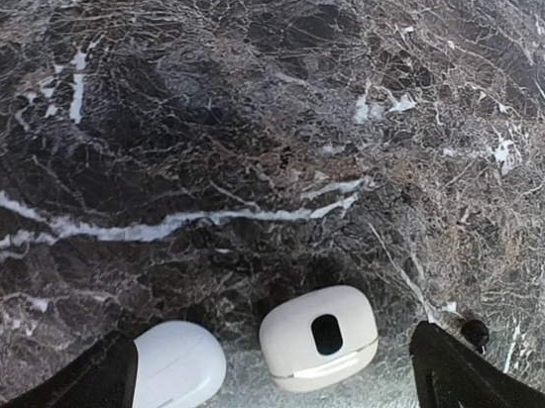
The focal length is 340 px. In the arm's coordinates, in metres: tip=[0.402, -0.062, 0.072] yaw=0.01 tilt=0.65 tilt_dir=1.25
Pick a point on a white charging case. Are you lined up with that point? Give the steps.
White charging case: pixel (318, 338)
Going straight down, the gripper lands at: (244, 312)
Error right in the picture ≈ 0.027 m
Error up in the picture ≈ -0.008 m
Picture right, in the arm's axes = (cos(yaw), sin(yaw)) = (cos(0.01), sin(0.01)) = (1.000, 0.010)
Picture up, in the arm's axes = (-sin(yaw), cos(yaw)) = (-0.010, 1.000)
Move = error right · picture right + error up · picture up = 0.027 · (1.000, 0.010) + (-0.008) · (-0.010, 1.000) = (0.027, -0.008) m
Goal = tip + move = (0.402, -0.062) + (0.027, -0.008) = (0.429, -0.070) m
Distance to move = √(0.027² + (-0.008)²) = 0.028 m
Lined up (within 0.02 m)? 0.028 ≥ 0.02, so no
